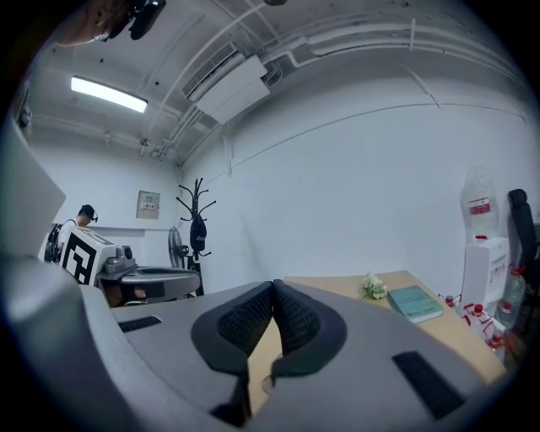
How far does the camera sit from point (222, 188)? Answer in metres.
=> 2.06
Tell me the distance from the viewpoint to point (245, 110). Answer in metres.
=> 2.03
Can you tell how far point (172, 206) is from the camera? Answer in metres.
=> 2.92
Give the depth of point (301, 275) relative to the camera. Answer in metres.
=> 1.20
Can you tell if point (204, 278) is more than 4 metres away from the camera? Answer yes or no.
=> no
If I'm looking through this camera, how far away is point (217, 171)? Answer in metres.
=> 2.19
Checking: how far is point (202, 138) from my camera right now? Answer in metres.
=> 2.54
